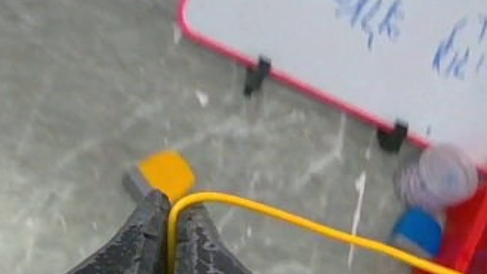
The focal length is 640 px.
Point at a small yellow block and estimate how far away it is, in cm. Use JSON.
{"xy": [163, 172], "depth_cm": 54.4}
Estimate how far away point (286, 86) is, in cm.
65.6
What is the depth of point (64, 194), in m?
0.532
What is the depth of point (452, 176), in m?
0.609
